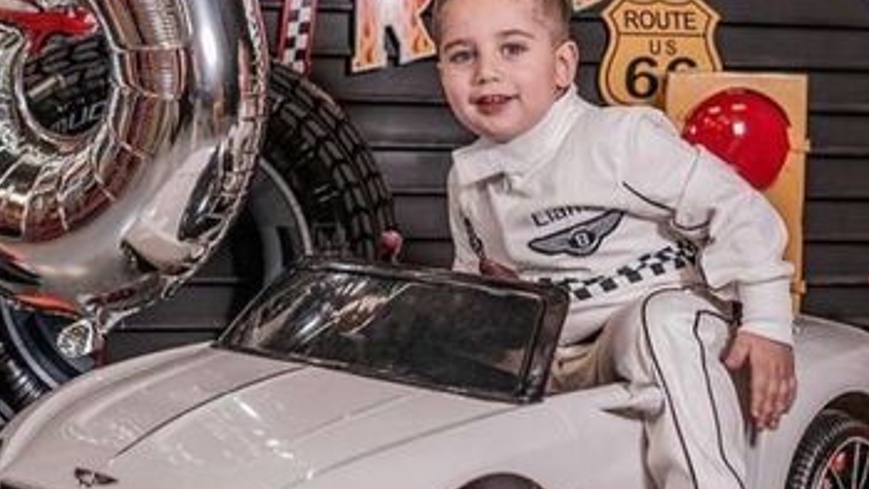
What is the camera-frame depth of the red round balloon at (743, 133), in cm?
427.7
